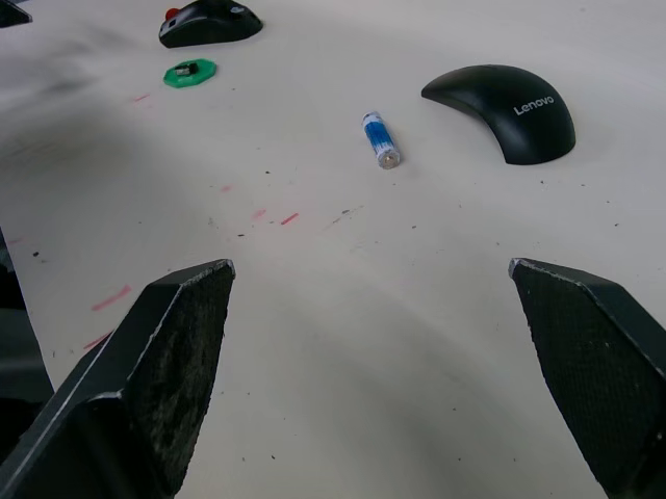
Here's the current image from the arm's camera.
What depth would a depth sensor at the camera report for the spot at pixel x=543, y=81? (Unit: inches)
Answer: about 9.4 inches
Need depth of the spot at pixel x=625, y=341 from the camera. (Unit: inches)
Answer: about 2.5 inches
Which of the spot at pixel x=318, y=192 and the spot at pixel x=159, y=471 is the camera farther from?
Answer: the spot at pixel x=318, y=192
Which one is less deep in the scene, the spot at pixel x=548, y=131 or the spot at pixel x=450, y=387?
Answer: the spot at pixel x=450, y=387
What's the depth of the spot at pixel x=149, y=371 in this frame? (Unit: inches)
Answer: about 2.4 inches
